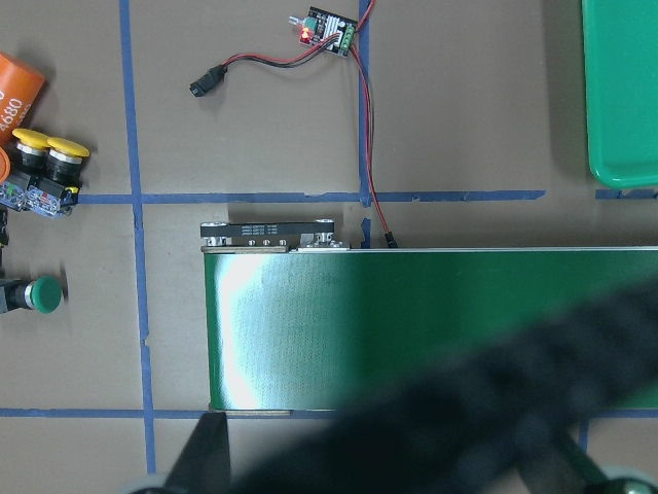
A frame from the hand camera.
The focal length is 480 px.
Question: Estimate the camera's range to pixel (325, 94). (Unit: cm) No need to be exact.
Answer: 48 cm

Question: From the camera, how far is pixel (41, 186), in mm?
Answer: 477 mm

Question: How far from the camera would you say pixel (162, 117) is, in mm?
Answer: 492 mm

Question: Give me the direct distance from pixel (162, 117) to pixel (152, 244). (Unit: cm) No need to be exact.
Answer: 13 cm

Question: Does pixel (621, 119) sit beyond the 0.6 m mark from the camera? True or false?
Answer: false

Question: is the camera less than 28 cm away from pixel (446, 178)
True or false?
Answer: false

